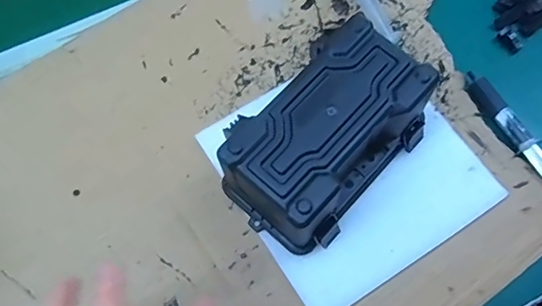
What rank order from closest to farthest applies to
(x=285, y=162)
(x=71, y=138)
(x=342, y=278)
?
(x=285, y=162)
(x=342, y=278)
(x=71, y=138)

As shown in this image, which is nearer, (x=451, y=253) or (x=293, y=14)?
(x=451, y=253)

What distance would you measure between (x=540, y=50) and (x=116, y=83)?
0.419m

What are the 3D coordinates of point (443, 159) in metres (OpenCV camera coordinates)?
(0.156, 0.007, 0.404)

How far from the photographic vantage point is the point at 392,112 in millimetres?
341

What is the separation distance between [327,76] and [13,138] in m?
0.301

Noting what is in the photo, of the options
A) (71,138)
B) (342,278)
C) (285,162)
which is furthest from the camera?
(71,138)

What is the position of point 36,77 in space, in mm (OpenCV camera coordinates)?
(-226, -71, 470)

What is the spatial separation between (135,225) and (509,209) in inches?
12.91

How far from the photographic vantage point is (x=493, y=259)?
37.4 centimetres

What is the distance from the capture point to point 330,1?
0.479 metres

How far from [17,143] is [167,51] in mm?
162

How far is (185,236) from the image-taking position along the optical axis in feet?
1.321

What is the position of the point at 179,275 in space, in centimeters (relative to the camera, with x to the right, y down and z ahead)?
(-7.7, 10.4, 38.8)

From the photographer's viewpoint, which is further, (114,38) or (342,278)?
(114,38)

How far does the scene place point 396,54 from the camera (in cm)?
35.1

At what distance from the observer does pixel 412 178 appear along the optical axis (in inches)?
15.70

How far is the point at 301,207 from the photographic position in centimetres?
31.2

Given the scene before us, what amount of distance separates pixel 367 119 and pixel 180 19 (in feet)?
0.797

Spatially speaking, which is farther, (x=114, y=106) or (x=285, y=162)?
(x=114, y=106)

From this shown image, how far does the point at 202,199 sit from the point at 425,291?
0.207 meters

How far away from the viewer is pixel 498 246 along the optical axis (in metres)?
0.378

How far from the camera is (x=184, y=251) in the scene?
0.398 metres
